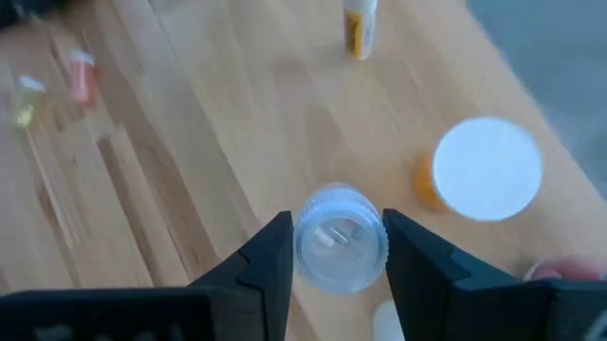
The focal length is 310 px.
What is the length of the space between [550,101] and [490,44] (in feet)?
3.638

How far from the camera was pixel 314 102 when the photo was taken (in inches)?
8.34

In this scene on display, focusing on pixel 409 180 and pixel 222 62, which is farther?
pixel 222 62

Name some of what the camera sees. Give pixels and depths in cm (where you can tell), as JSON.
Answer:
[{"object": "clear bottle", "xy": [339, 248]}, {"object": "orange white-capped bottle", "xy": [479, 175], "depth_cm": 13.4}]

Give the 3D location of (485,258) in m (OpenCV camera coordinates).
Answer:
(0.109, 0.054, 0.189)

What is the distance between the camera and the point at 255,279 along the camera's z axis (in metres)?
0.061

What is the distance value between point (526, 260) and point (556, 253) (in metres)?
0.018

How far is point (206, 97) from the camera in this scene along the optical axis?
0.734 feet

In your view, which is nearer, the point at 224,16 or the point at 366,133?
the point at 366,133

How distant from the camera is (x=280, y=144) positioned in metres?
0.213

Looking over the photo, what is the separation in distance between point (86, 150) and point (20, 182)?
10.3 cm

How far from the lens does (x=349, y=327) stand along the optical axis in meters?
0.196

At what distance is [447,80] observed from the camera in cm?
20.2

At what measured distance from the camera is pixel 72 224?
388 millimetres

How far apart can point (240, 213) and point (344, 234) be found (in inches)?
11.13

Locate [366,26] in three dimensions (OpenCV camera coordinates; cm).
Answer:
(3.3, -8.2, 17.3)

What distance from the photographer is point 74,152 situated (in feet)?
1.308

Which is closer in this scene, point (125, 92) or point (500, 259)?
point (500, 259)
